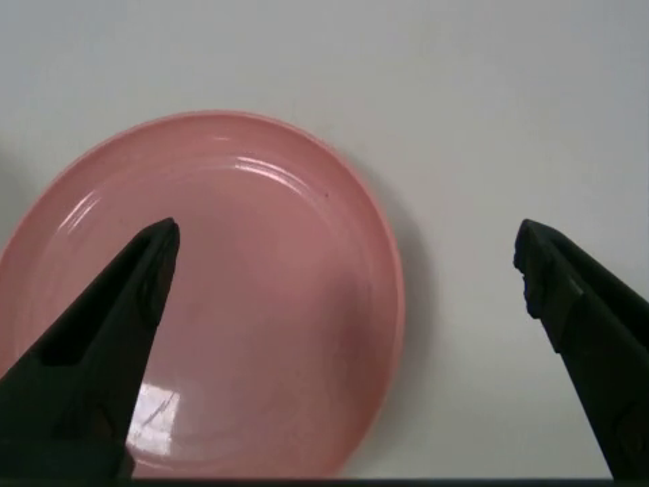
Q: need distance point (367, 390) to point (488, 181)
Use cm. Number only.
A: 11.2
Q: Is point (488, 181) more than 46 cm from where the picture was taken?
A: no
Q: Tell me the distance between point (509, 61) and point (469, 314). Use cm. Number only.
A: 13.1
Q: Camera distance of point (469, 314)? Use cm. Number only.
A: 19.4
Q: Which object, point (418, 68) or point (367, 390), has more distance to the camera?
A: point (418, 68)
Q: Give the depth of point (194, 85) relative to the camera. Use cm. Number only.
A: 23.9
Q: what is distance of point (111, 204) to the camera
Use cm. Number only.
A: 20.8
Q: Find the distance between point (509, 61) and the camera. Use cm. Number only.
A: 22.5
